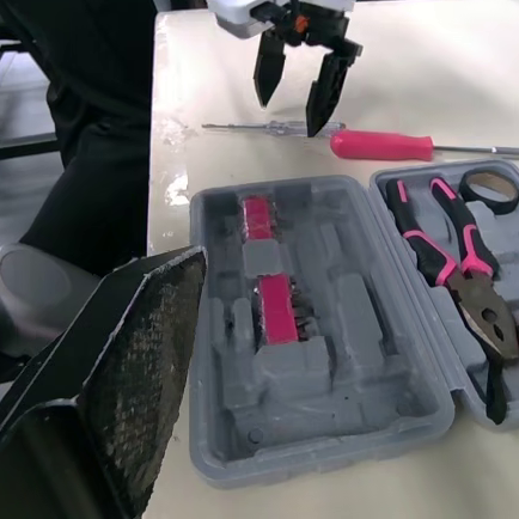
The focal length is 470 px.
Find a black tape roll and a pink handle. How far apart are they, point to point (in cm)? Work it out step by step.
Black tape roll: at (486, 178), depth: about 34.4 cm
Pink handle: at (364, 145), depth: about 37.8 cm
Gap in the image plane: about 9.3 cm
Depth gap = 37.8 - 34.4 = 3.4 cm
Straight-line distance = sqrt(gap in the image plane^2 + depth gap^2) = sqrt(9.3^2 + 3.4^2) = 9.9 cm
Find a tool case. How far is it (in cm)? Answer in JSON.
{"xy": [366, 390], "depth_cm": 22.6}
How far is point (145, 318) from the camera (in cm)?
6.9
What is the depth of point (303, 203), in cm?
32.9
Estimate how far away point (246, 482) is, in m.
0.193
